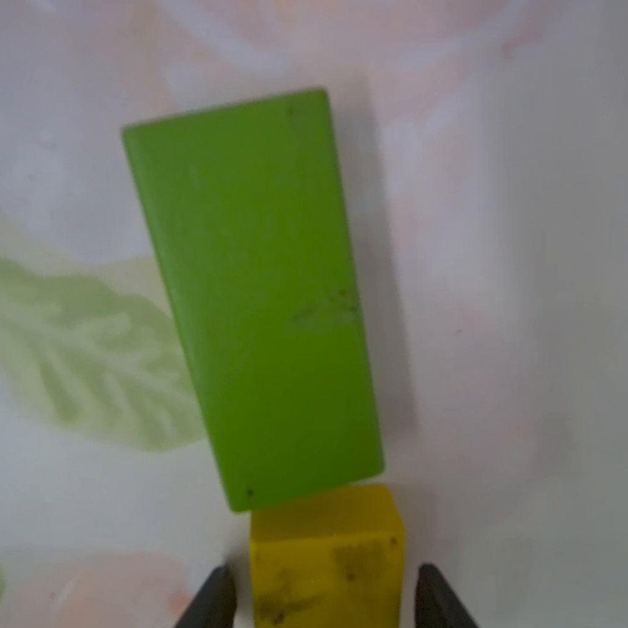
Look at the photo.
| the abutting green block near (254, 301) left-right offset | Left by 1.2 centimeters. |
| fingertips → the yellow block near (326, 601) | 1.0 centimeters. |
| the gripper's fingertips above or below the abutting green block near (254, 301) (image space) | Below. |
